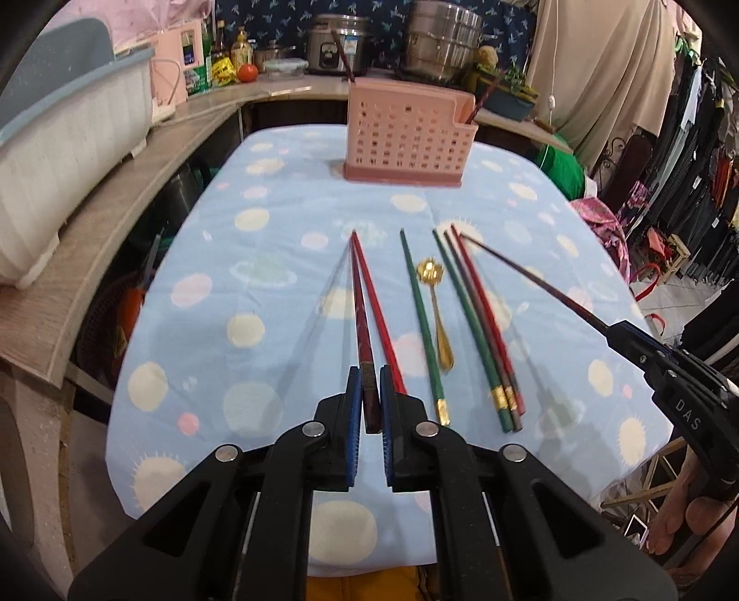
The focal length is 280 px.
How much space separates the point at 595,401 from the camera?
0.703 ft

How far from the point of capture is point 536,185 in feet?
1.570

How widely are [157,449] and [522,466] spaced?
242 millimetres

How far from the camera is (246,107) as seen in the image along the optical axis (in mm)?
663

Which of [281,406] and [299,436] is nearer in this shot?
[299,436]

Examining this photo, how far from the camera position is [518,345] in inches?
9.81

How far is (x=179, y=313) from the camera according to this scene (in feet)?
0.751

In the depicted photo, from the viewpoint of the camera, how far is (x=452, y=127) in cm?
32.5

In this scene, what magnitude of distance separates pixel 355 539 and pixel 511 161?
70.5cm

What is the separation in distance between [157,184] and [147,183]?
0.014 meters

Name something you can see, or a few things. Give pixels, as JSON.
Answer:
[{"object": "dark red chopstick", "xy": [359, 310]}]

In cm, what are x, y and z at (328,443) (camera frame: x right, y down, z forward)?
(-1.2, 4.2, 7.6)

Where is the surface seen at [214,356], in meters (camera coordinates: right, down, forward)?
(-0.131, 0.047, 0.211)

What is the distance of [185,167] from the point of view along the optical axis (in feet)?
1.660

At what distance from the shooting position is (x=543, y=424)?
0.661 ft

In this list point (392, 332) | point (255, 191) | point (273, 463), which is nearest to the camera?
point (273, 463)

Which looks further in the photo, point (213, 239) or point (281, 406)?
point (213, 239)

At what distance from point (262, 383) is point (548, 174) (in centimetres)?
121.9
